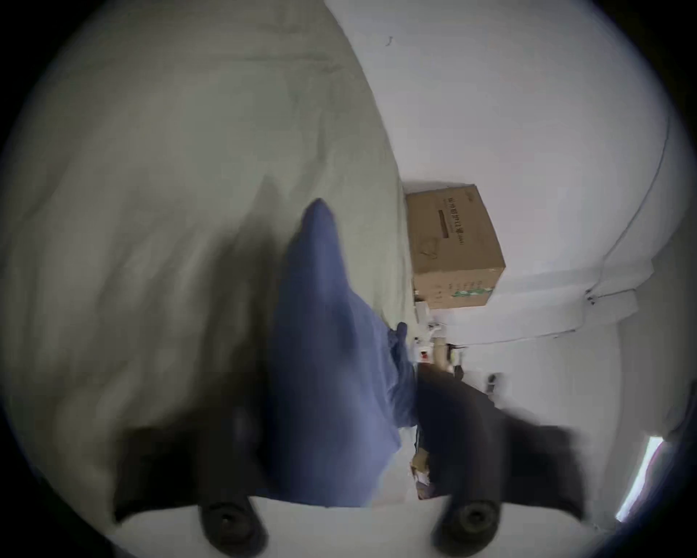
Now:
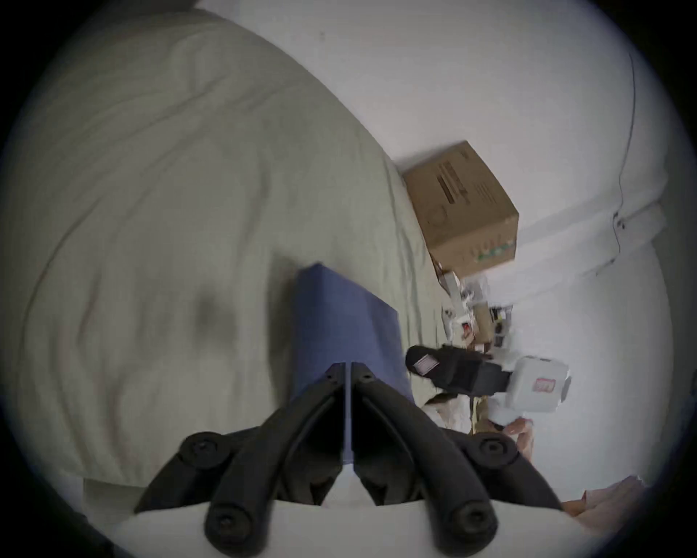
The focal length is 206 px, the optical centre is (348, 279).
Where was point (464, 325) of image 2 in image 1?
[423, 353]
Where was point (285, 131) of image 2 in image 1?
[339, 109]
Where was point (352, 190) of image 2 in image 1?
[375, 193]
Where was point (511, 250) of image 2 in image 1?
[485, 297]
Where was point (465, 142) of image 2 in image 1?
[474, 186]
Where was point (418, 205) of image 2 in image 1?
[412, 230]
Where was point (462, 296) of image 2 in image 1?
[429, 327]
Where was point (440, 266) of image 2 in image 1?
[416, 293]
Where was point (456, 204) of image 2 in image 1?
[449, 240]
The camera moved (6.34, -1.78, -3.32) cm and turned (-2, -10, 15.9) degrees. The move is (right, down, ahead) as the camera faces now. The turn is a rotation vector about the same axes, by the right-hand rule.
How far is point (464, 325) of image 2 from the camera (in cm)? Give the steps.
In image 1: (423, 353)
Lens distortion: too large to triangulate
Depth by eye ≈ 120.6 cm
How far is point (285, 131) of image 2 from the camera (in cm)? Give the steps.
In image 1: (339, 109)
Lens distortion: too large to triangulate
Depth by eye ≈ 28.5 cm
